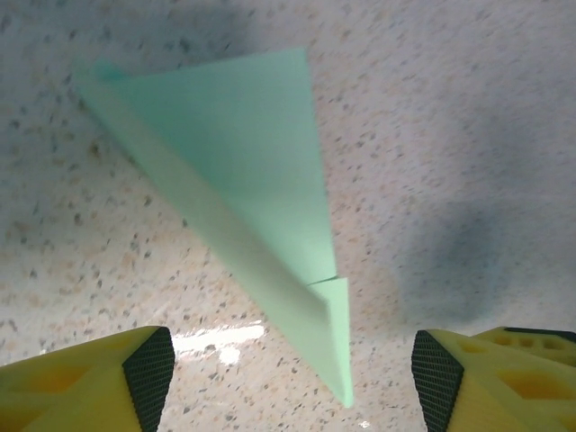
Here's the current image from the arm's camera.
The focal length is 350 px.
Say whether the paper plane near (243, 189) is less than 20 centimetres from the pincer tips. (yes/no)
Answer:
yes
